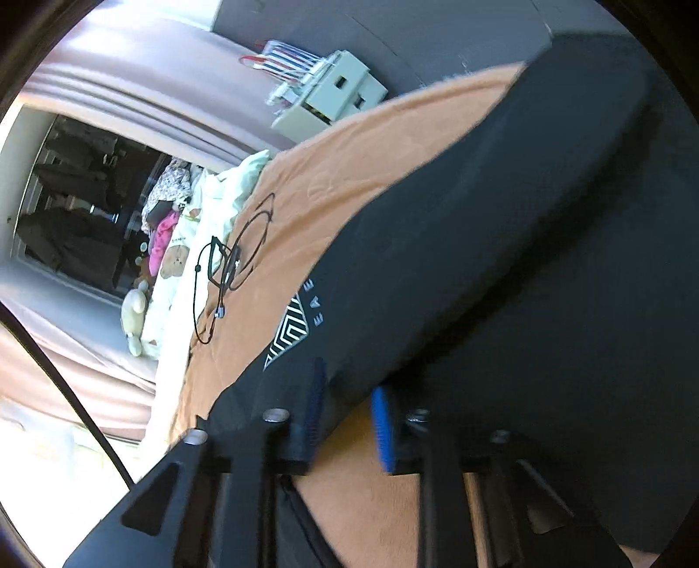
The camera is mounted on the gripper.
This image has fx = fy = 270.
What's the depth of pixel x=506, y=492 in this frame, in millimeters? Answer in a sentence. Pixel x=506, y=492 sits about 52 mm away.
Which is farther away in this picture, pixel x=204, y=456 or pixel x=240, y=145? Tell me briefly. pixel x=240, y=145
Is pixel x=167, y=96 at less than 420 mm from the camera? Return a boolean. false
